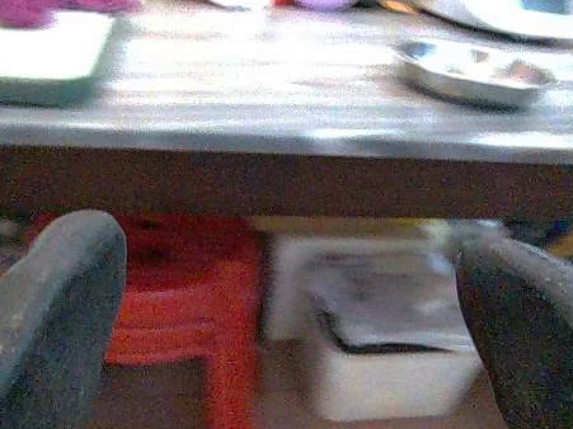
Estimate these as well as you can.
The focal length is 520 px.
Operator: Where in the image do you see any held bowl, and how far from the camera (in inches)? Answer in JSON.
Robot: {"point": null, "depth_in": null}
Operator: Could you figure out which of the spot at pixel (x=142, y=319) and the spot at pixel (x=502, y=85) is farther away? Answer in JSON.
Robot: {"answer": "spot at pixel (x=142, y=319)"}
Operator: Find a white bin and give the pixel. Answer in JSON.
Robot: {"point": [381, 344]}
